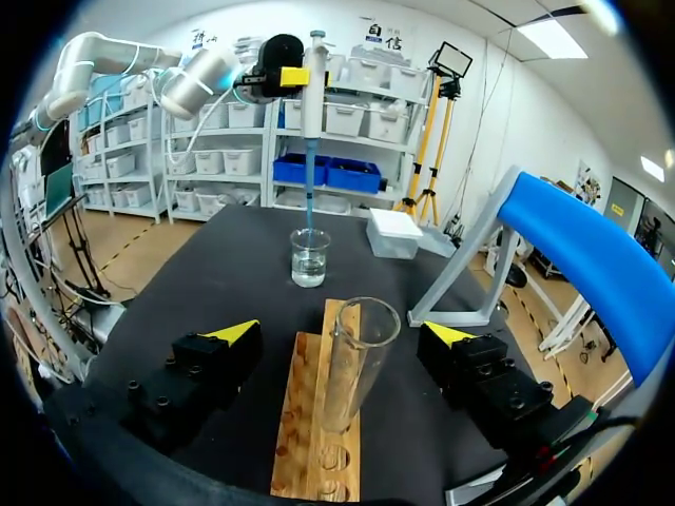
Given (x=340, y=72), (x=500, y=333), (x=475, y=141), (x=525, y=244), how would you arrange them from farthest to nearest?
1. (x=525, y=244)
2. (x=475, y=141)
3. (x=340, y=72)
4. (x=500, y=333)

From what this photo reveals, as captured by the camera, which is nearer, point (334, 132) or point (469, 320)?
point (469, 320)

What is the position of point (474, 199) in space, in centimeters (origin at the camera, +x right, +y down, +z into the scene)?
(158.9, -55.9, 230.9)

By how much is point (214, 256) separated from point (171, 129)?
2.27 meters

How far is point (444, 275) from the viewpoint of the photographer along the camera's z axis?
285mm

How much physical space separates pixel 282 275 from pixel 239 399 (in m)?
0.23

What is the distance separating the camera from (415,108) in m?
1.66

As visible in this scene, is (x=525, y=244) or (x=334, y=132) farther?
(x=525, y=244)

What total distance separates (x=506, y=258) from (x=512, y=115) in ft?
9.25

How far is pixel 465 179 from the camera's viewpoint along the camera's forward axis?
7.108 ft

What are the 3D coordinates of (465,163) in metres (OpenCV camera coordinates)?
(1.372, -0.915, 2.084)

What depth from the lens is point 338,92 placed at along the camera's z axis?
5.531 feet

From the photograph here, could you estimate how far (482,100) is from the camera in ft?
5.57

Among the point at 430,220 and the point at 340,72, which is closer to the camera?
the point at 340,72

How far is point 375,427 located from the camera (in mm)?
182

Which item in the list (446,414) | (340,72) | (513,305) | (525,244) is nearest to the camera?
(446,414)

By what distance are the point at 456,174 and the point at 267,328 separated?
2492mm

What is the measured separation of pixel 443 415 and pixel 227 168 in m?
2.05

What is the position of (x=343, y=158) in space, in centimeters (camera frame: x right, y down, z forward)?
(1.1, -88.4, 213.1)

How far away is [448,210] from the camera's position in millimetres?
2378

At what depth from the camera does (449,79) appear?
4.279 feet

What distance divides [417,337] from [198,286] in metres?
0.37

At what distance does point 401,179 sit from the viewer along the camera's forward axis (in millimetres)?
2053
